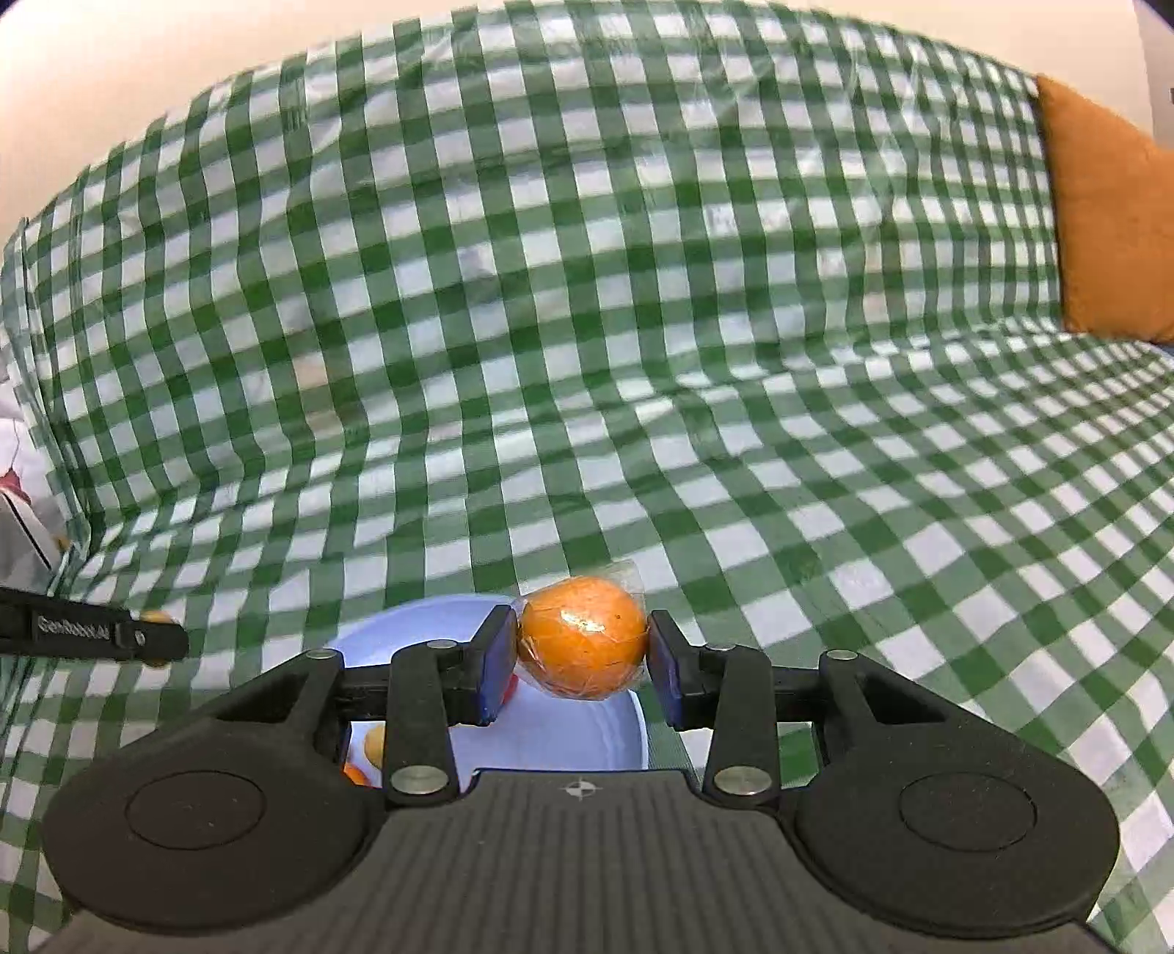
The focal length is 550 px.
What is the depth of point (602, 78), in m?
0.42
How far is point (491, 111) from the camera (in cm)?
42.4
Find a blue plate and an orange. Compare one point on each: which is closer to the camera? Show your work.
Blue plate: pixel (544, 733), depth ≈ 25.2 cm
Orange: pixel (580, 634), depth ≈ 13.1 cm
Comparison: 13.1 < 25.2
Answer: orange
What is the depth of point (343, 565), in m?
0.37
